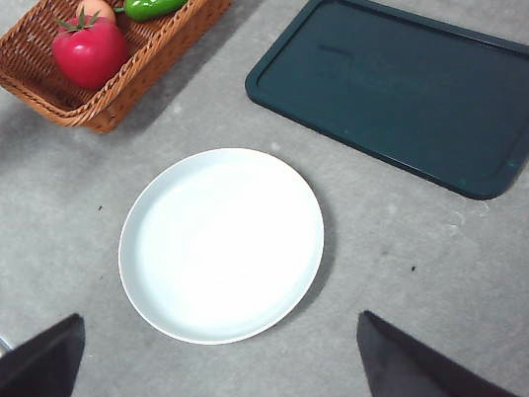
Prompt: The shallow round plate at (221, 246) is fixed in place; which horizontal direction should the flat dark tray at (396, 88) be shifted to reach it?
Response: Left

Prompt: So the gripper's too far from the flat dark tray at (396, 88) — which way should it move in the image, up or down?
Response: Up

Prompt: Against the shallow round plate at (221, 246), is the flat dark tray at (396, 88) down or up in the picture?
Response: Up

